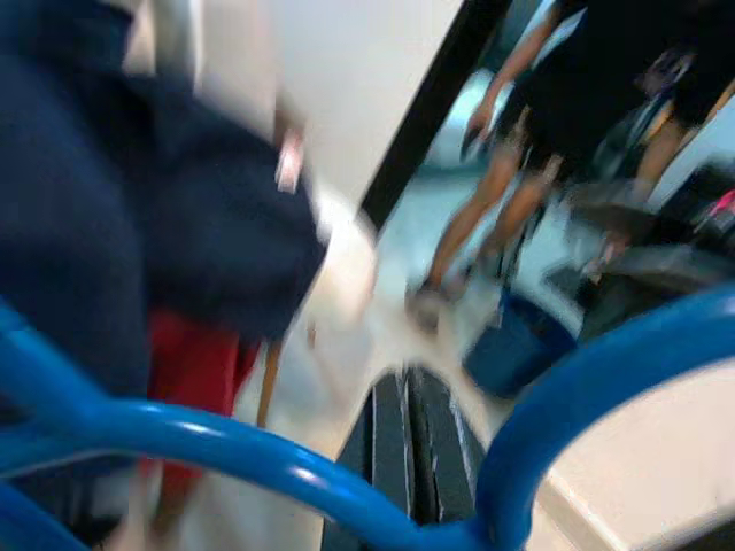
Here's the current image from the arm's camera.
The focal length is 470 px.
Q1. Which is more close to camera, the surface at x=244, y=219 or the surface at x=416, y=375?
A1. the surface at x=416, y=375

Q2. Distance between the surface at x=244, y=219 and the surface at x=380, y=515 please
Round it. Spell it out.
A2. twenty-seven centimetres

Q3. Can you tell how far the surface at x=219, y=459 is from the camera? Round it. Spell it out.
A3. six centimetres

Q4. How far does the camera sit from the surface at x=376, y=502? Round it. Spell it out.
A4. six centimetres

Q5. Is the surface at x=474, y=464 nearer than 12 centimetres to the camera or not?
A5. yep

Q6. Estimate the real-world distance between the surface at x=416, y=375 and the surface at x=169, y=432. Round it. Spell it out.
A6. five centimetres

